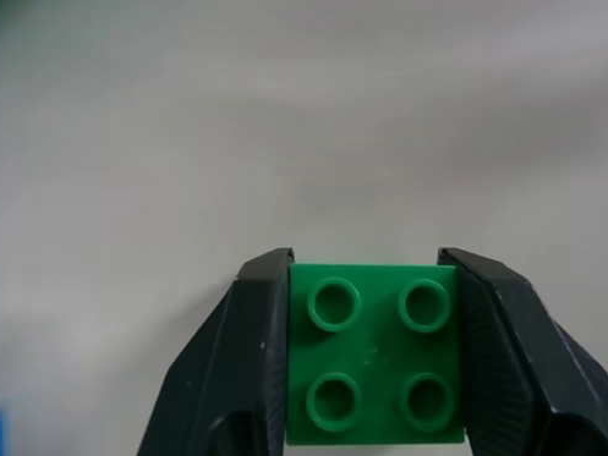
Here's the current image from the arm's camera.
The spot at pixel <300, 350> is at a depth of 84 mm.
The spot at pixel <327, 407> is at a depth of 81 mm.
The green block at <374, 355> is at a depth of 82 mm.
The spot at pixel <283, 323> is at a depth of 80 mm.
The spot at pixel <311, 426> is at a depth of 81 mm.
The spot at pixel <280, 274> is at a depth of 83 mm.
